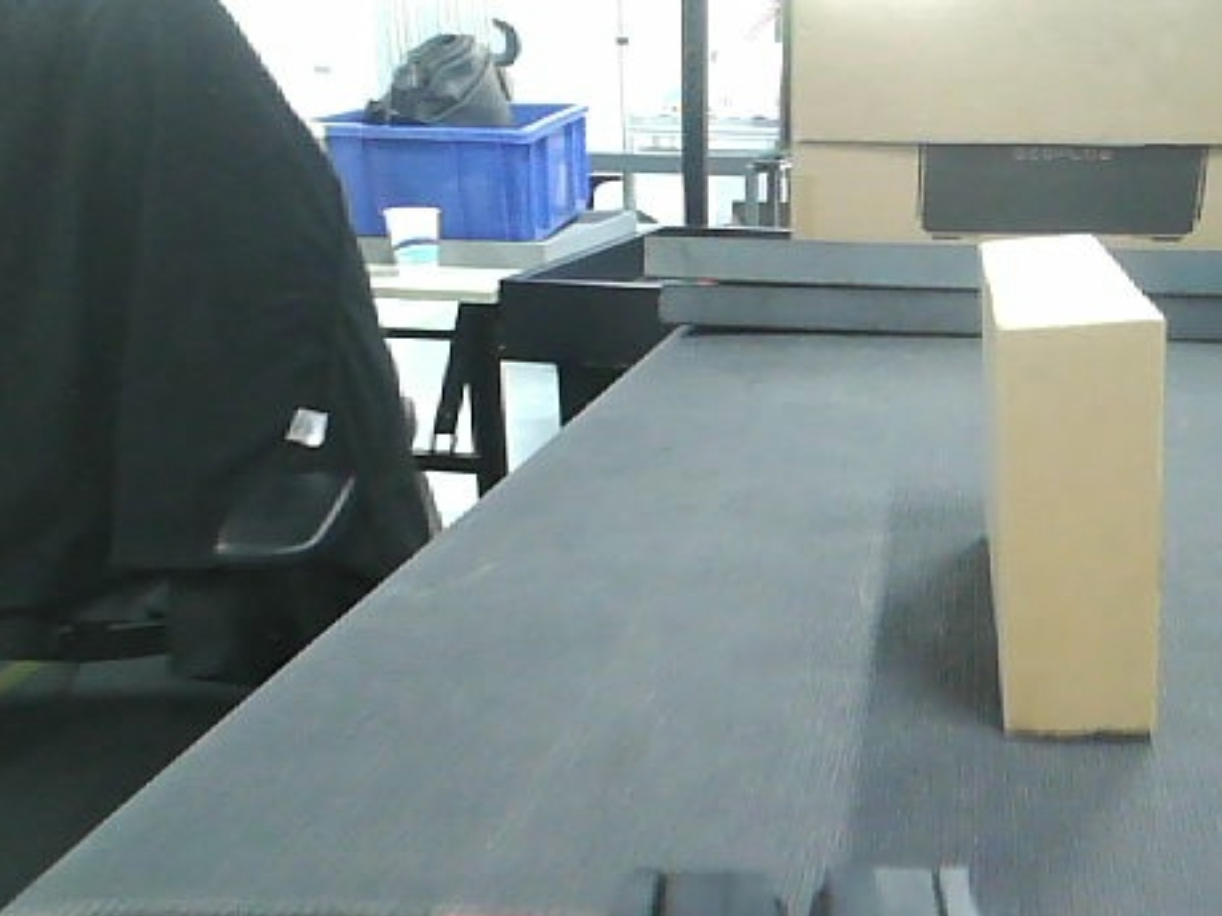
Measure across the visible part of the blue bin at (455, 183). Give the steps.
Physical span: about 14.5 cm
Endpoints: (455, 129), (455, 238)
Span in the image = 238 - 129 = 109 px
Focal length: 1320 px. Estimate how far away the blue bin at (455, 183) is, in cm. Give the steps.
Distance = focal length * physical span / span in the image = 1320 * 14.5 / 109 = 175.6 cm
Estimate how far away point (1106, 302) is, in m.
0.428
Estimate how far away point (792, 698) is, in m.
0.499
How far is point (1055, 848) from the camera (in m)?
0.403
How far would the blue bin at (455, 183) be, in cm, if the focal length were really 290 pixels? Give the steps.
Distance = focal length * physical span / span in the image = 290 * 14.5 / 109 = 38.6 cm
